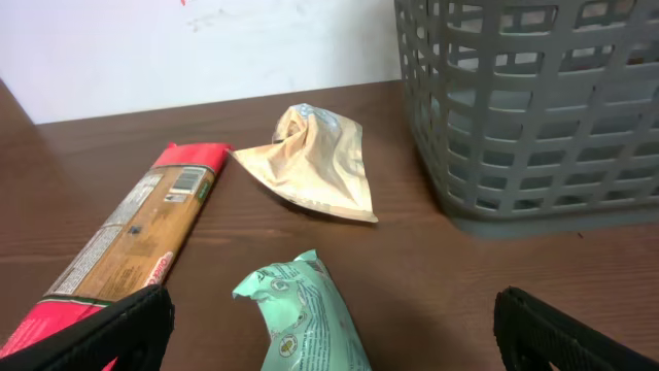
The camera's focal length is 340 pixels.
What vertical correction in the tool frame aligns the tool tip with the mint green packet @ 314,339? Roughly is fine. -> Down 10 centimetres
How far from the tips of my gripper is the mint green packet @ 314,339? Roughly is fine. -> 12 centimetres
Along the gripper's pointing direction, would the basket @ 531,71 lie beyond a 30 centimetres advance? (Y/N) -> N
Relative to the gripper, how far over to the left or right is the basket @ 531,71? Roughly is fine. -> Right 12 centimetres
